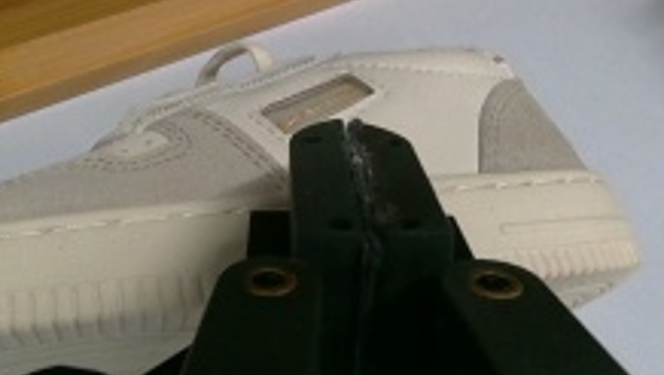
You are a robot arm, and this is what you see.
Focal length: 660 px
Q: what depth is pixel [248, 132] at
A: 12.2cm
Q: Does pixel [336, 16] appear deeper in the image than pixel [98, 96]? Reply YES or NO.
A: YES
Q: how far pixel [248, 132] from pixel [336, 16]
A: 13.1cm
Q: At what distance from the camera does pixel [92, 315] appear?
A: 9.5cm
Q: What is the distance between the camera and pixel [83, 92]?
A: 20.1cm
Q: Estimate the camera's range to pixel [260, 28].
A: 22.8cm
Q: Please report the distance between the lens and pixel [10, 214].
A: 9.9cm
